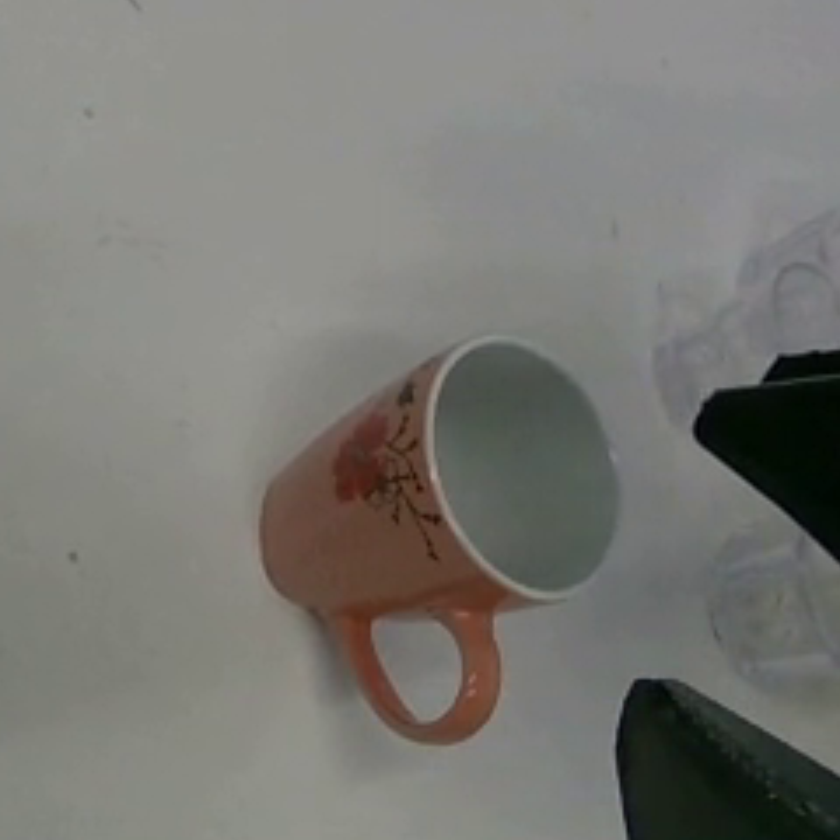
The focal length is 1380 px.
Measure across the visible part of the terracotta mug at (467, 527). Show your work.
Actual size ≈ 11.1 cm
Edges: (333, 636), (600, 421)
Size in pixels = √((600 − 333)² + (636 − 421)²) = 343 px
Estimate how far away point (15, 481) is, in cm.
41.6
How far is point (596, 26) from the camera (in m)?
0.657
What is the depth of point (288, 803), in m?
0.447
